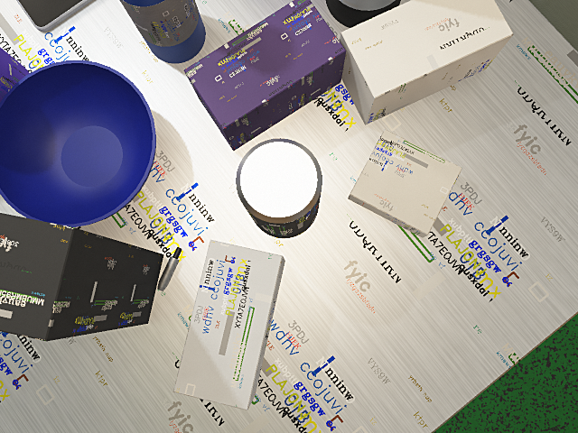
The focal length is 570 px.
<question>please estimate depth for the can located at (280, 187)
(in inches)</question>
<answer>17.0 in</answer>
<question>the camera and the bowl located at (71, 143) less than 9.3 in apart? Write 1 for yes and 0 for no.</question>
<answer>0</answer>
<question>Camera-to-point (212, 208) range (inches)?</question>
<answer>21.8 in</answer>
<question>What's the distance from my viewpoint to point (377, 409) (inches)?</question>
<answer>20.7 in</answer>
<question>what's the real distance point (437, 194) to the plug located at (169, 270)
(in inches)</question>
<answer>10.1 in</answer>
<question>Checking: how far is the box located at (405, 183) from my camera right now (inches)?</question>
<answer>20.8 in</answer>
